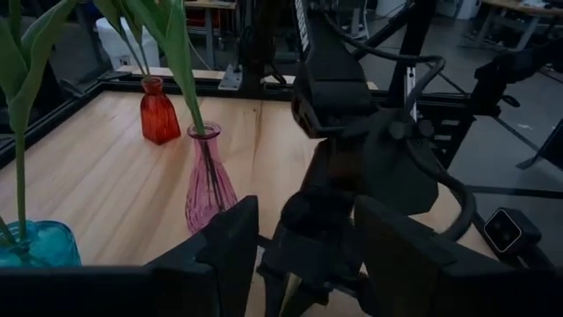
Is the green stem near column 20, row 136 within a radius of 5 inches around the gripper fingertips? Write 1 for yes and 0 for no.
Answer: 0
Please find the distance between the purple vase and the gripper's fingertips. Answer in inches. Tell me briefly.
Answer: Something like 10.0 inches.
